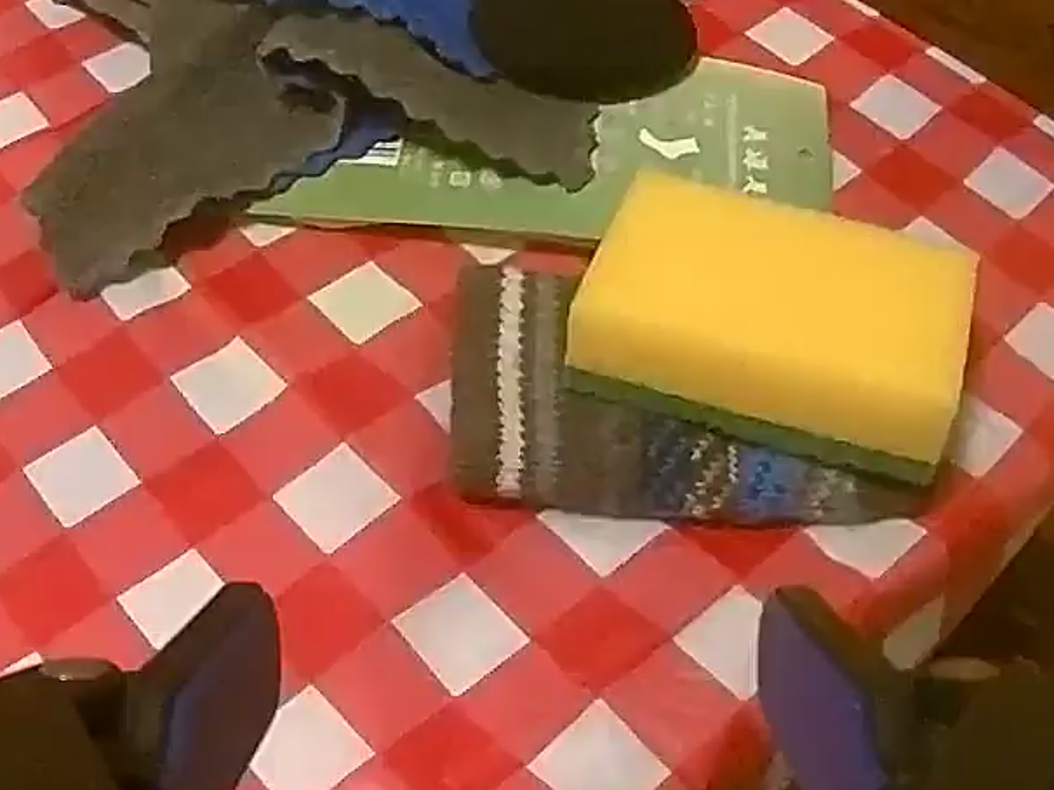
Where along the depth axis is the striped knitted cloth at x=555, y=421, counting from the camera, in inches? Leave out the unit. 14.4
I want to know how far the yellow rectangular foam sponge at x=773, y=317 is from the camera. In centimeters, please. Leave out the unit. 35.2
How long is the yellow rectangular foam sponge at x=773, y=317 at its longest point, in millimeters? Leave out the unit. 111
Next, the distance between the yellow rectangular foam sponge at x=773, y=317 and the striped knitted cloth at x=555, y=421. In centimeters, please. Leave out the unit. 6.8
